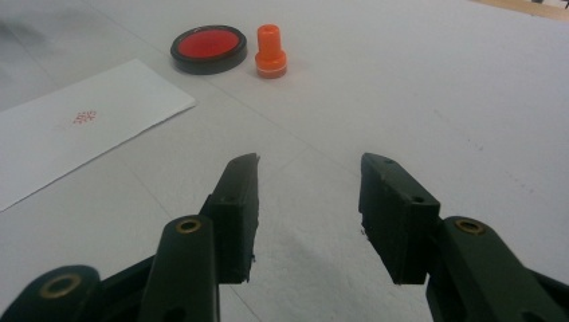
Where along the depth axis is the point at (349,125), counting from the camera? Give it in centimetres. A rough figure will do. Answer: about 20 cm
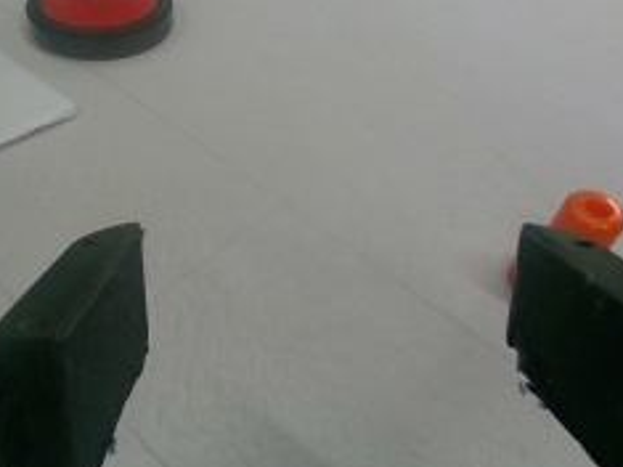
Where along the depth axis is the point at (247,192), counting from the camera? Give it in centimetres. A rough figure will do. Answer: about 21 cm
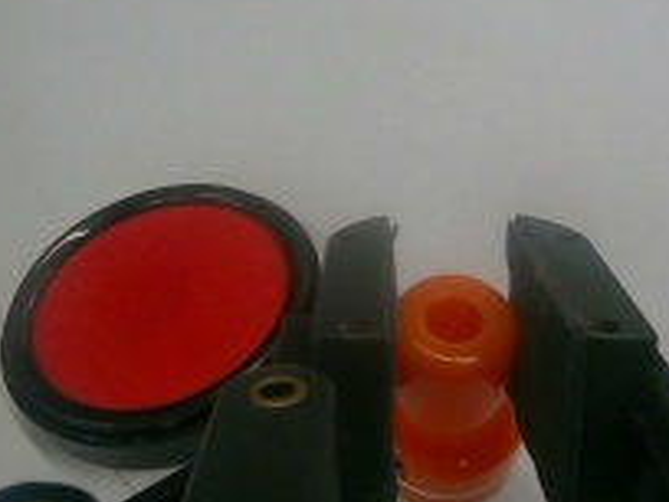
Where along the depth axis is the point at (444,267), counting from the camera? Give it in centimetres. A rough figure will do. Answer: about 17 cm
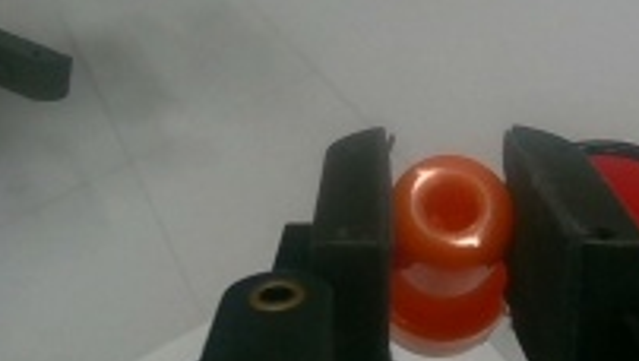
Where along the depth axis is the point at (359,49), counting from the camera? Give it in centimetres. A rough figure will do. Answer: about 33 cm
